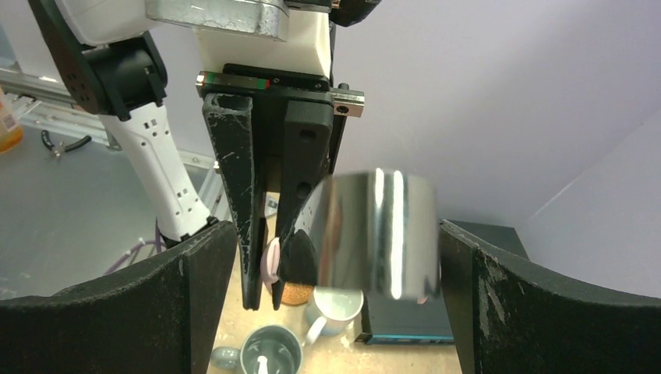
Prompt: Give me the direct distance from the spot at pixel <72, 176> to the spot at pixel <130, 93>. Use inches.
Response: 17.0in

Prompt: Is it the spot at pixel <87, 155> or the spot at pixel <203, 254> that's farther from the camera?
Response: The spot at pixel <87, 155>, it's more distant.

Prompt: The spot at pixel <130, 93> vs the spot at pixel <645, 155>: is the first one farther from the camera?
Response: No.

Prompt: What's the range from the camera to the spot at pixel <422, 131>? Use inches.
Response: Estimated at 28.0in.

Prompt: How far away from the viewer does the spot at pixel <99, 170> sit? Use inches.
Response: The camera is 27.9in from the spot at pixel <99, 170>.

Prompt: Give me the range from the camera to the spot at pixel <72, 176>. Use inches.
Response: 26.9in, roughly.

